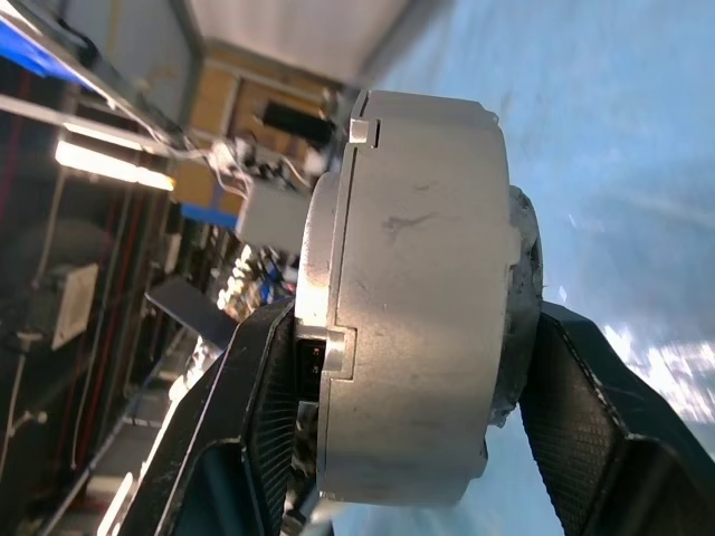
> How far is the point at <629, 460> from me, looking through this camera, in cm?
Approx. 6.0 cm
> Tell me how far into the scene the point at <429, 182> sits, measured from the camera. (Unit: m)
Approx. 0.080 m
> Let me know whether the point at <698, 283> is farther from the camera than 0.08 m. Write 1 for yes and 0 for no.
1
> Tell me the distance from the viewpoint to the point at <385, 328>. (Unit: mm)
Approx. 73 mm
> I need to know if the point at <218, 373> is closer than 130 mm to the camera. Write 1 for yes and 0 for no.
1
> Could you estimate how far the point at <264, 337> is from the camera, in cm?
Approx. 7.8 cm
